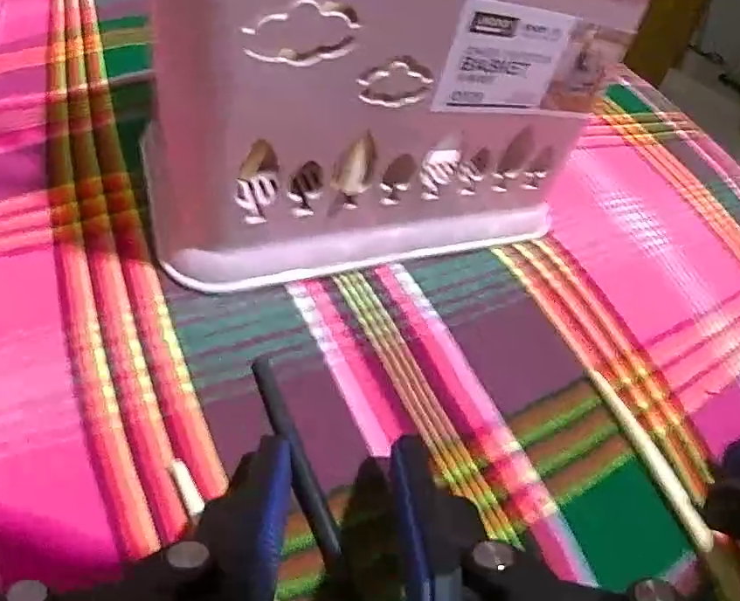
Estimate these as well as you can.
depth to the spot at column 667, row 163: 0.271 m.
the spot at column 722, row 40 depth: 2.767 m.
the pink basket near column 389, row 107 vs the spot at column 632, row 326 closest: The pink basket near column 389, row 107.
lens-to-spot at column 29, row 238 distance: 0.151 m.
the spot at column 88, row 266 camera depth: 0.150 m.
